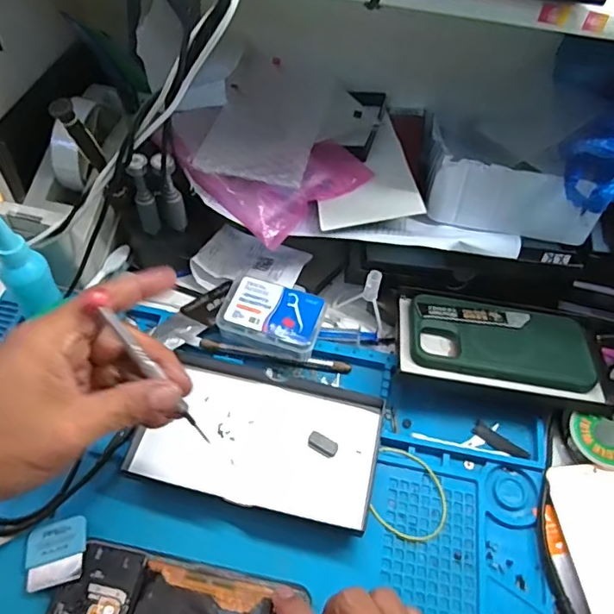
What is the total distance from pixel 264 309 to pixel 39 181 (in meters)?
0.233

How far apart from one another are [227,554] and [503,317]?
29.0 cm

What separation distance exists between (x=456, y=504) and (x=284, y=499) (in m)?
0.129

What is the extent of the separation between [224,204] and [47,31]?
0.298m

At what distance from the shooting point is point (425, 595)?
0.360 m

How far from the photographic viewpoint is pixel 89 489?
38.1cm

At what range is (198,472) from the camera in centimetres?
39.0

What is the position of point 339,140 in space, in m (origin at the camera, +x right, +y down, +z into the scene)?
(0.029, -0.150, 0.481)

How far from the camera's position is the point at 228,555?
0.371 metres

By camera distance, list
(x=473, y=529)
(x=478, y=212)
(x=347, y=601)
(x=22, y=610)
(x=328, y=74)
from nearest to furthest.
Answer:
(x=347, y=601)
(x=22, y=610)
(x=473, y=529)
(x=478, y=212)
(x=328, y=74)

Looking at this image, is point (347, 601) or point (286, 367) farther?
point (286, 367)

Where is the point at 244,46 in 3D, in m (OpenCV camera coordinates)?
(-0.062, -0.258, 0.531)

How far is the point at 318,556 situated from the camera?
0.369 metres

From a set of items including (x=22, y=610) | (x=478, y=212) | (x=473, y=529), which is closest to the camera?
(x=22, y=610)

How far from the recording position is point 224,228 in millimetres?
511

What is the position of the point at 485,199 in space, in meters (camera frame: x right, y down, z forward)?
(0.144, -0.086, 0.429)

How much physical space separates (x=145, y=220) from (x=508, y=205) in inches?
11.83

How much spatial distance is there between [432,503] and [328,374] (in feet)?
0.423

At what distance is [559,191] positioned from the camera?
0.408 m

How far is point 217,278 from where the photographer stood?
49.6cm

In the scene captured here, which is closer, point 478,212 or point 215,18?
point 215,18

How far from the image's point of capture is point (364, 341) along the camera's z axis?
1.573 ft

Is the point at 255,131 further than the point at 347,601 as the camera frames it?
Yes
